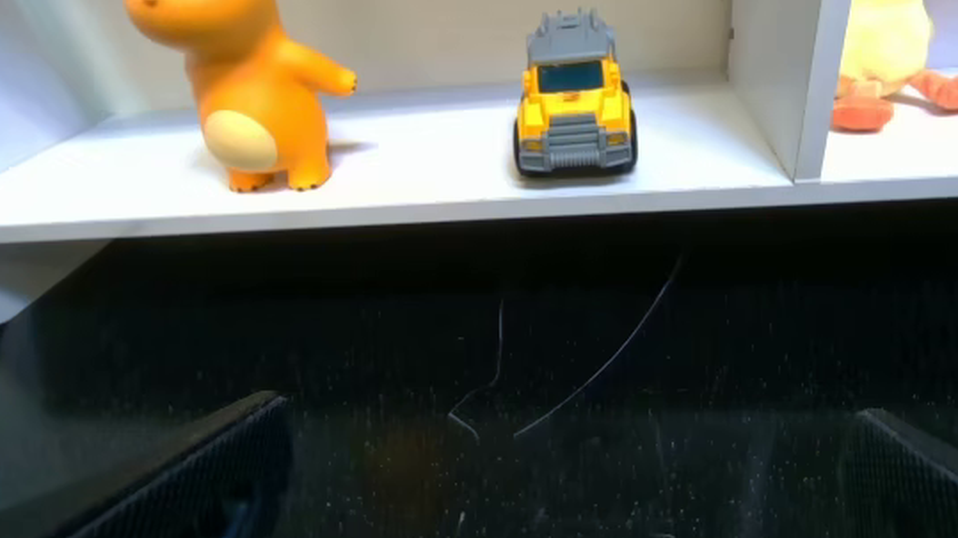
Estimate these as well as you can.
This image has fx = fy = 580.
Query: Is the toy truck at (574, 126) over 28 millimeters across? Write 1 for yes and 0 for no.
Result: 1
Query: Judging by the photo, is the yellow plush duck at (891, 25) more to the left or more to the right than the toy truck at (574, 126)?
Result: right
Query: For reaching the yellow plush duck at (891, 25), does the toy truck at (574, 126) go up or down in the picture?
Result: up
